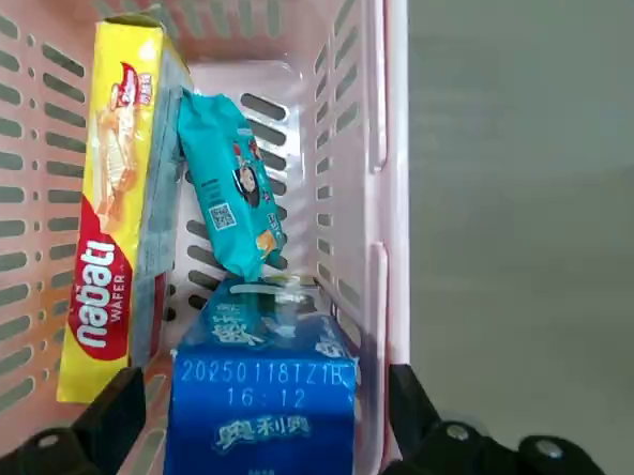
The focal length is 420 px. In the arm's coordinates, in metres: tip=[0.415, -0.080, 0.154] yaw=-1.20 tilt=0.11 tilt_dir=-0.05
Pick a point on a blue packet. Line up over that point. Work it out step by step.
Blue packet: at (261, 387)
Where the gripper would land: (270, 368)
Offset right in the image ~ -0.003 m
Offset up in the image ~ 0.004 m
Image right, in the arm's axes = (cos(yaw), sin(yaw)) = (cos(-1.20), sin(-1.20)) = (0.362, -0.932)
Image up, in the arm's axes = (-sin(yaw), cos(yaw)) = (0.932, 0.362)
Move = offset right * image right + offset up * image up = -0.003 * (0.362, -0.932) + 0.004 * (0.932, 0.362) = (0.003, 0.004) m
Target = tip + move = (0.415, -0.080) + (0.003, 0.004) = (0.418, -0.076) m
Length of the move = sqrt(0.003**2 + 0.004**2) = 0.005 m
Lined up to begin with (within 0.02 m)? 0.005 < 0.02, so yes
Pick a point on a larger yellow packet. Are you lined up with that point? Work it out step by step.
Larger yellow packet: at (115, 201)
Where the gripper would land: (270, 368)
Offset right in the image ~ -0.077 m
Offset up in the image ~ 0.065 m
Image right, in the arm's axes = (cos(yaw), sin(yaw)) = (cos(-1.20), sin(-1.20)) = (0.362, -0.932)
Image up, in the arm's axes = (-sin(yaw), cos(yaw)) = (0.932, 0.362)
Move = offset right * image right + offset up * image up = -0.077 * (0.362, -0.932) + 0.065 * (0.932, 0.362) = (0.033, 0.095) m
Target = tip + move = (0.415, -0.080) + (0.033, 0.095) = (0.448, 0.015) m
Length of the move = sqrt(0.033**2 + 0.095**2) = 0.101 m
Lined up (within 0.02 m)? 0.101 >= 0.02, so no
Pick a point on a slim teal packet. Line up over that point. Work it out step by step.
Slim teal packet: at (232, 194)
Where the gripper would land: (270, 368)
Offset right in the image ~ -0.024 m
Offset up in the image ~ 0.071 m
Image right, in the arm's axes = (cos(yaw), sin(yaw)) = (cos(-1.20), sin(-1.20)) = (0.362, -0.932)
Image up, in the arm's axes = (-sin(yaw), cos(yaw)) = (0.932, 0.362)
Move = offset right * image right + offset up * image up = -0.024 * (0.362, -0.932) + 0.071 * (0.932, 0.362) = (0.057, 0.048) m
Target = tip + move = (0.415, -0.080) + (0.057, 0.048) = (0.472, -0.032) m
Length of the move = sqrt(0.057**2 + 0.048**2) = 0.075 m
Lined up to begin with (within 0.02 m)? 0.075 >= 0.02, so no
